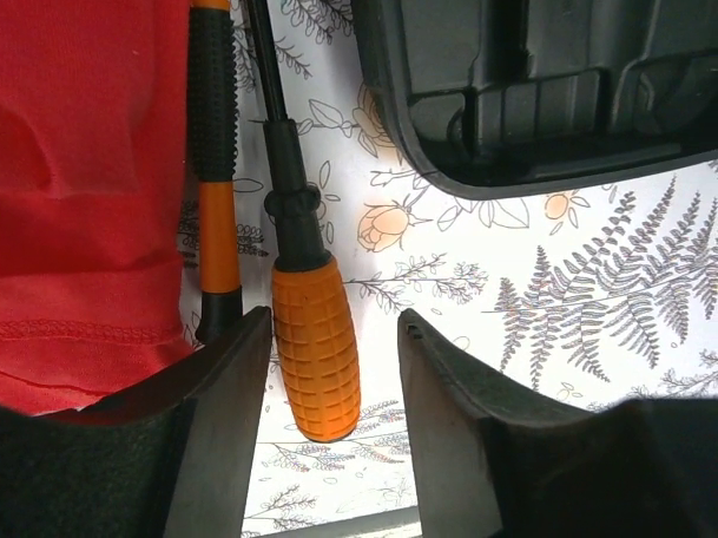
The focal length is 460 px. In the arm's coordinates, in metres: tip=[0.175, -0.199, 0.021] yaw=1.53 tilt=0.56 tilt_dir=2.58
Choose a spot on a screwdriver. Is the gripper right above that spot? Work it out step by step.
Screwdriver: pixel (211, 86)
Going straight down, the gripper lands at: (332, 318)
Error right in the image: about -0.030 m
Error up in the image: about 0.071 m
Image right, in the arm's axes = (cos(yaw), sin(yaw)) = (cos(1.53), sin(1.53)) = (0.041, 0.999)
Image up, in the arm's axes = (-sin(yaw), cos(yaw)) = (-0.999, 0.041)
Move = error right * image right + error up * image up = -0.030 * (0.041, 0.999) + 0.071 * (-0.999, 0.041) = (-0.072, -0.027) m
Goal = tip + move = (0.175, -0.199) + (-0.072, -0.027) = (0.103, -0.226) m
Length of the move = sqrt((-0.072)^2 + (-0.027)^2) = 0.077 m
Lined up (within 0.02 m)? 0.077 >= 0.02, so no
